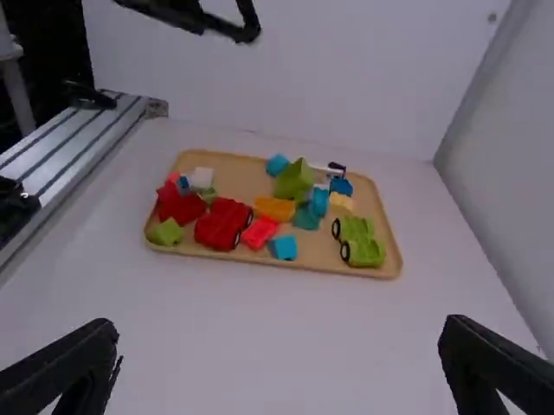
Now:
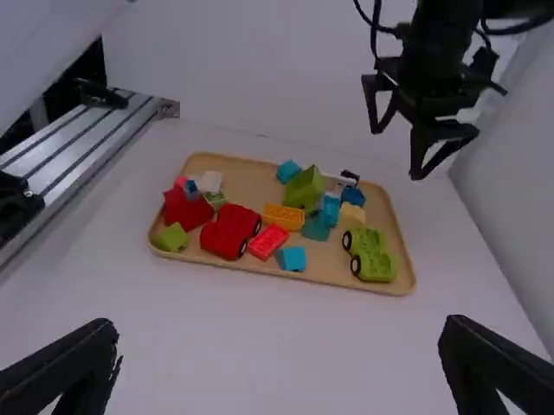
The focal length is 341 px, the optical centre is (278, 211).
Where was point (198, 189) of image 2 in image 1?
[190, 185]
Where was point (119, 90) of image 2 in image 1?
[106, 91]
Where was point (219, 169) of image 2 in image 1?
[209, 165]
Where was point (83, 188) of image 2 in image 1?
[77, 188]
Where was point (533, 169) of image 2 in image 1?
[511, 154]
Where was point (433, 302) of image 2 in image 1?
[419, 283]
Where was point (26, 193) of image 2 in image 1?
[22, 194]
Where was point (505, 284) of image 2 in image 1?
[488, 264]
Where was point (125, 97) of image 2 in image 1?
[114, 98]
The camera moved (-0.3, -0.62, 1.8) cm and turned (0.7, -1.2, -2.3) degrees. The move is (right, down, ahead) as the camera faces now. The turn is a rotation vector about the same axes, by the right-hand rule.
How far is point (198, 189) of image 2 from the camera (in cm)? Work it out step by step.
In image 1: (190, 185)
Lens distortion: small
Corrected for the turn = (190, 185) rotated by (-0.7, 1.2, 2.3) degrees = (199, 186)
Parallax in y = 186 - 189 = -3 px, too small to triangulate
Estimated depth: about 50.2 cm
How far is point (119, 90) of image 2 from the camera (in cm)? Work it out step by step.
In image 1: (106, 91)
Lens distortion: small
Corrected for the turn = (106, 91) rotated by (-0.7, 1.2, 2.3) degrees = (120, 90)
Parallax in x = 120 - 119 = 1 px, too small to triangulate
Estimated depth: about 72.5 cm
